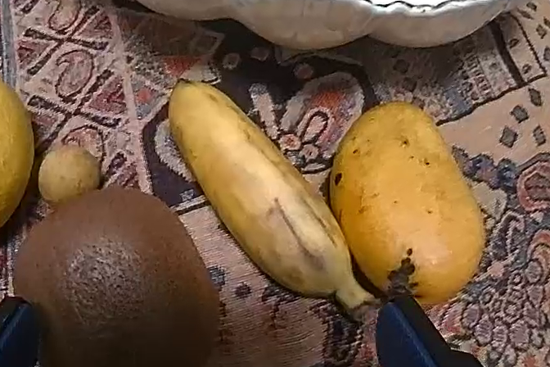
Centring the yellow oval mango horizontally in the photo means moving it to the left.
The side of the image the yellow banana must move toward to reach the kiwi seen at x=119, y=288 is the left.
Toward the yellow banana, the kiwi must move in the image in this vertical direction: up.
